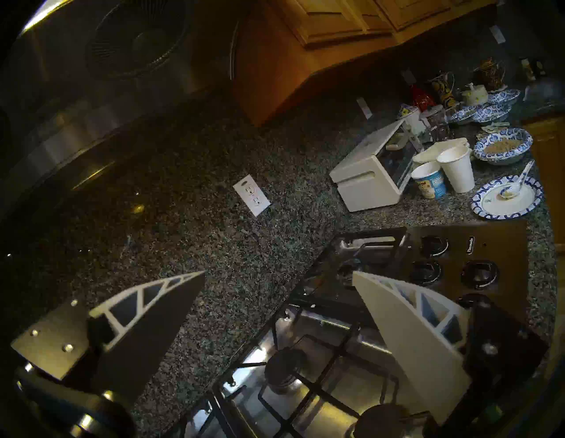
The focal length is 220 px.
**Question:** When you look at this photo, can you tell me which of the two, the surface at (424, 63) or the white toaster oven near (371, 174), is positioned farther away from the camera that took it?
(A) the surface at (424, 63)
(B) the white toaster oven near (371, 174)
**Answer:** A

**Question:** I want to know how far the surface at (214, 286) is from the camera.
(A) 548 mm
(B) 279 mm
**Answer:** A

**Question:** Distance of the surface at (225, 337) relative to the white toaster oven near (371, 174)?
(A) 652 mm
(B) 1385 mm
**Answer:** A

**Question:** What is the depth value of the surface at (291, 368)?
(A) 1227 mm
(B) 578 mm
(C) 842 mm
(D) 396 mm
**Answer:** D

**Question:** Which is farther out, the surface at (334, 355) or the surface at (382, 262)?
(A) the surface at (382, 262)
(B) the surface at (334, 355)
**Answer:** A

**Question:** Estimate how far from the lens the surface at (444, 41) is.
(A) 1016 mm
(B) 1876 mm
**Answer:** A

